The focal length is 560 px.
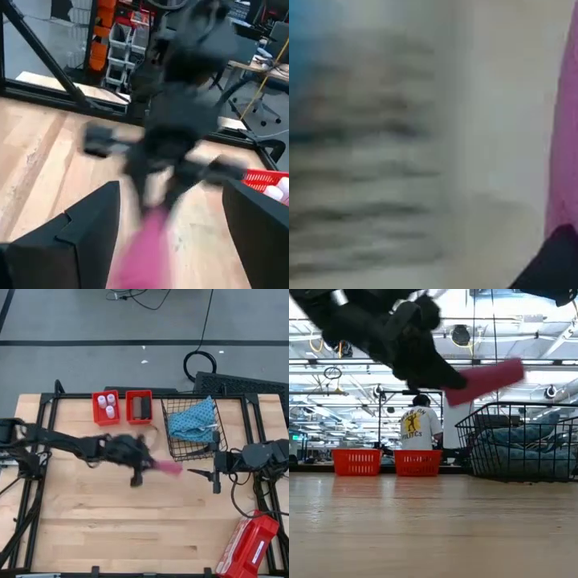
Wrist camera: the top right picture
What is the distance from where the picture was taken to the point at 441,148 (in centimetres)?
28.6

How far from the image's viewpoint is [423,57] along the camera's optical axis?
32.9 cm

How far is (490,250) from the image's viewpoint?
24.6 centimetres

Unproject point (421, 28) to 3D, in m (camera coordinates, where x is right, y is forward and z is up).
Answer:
(-0.006, 0.345, 0.070)

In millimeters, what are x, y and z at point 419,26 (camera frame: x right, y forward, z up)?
(-7, 346, 71)

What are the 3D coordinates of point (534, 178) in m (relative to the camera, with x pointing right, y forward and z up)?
(0.049, 0.264, -0.017)

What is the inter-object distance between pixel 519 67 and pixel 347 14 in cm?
11.5

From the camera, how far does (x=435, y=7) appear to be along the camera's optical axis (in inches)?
13.96

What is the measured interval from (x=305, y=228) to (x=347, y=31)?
0.133 metres

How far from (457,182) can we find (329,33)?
0.137 meters

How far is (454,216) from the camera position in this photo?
260 millimetres

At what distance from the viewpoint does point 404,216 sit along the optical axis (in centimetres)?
26.5

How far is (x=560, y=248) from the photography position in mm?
88

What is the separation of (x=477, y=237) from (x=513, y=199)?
0.025m

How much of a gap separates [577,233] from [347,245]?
180 millimetres

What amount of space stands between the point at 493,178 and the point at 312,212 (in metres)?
0.084

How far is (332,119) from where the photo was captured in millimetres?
309

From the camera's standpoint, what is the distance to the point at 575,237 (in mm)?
94
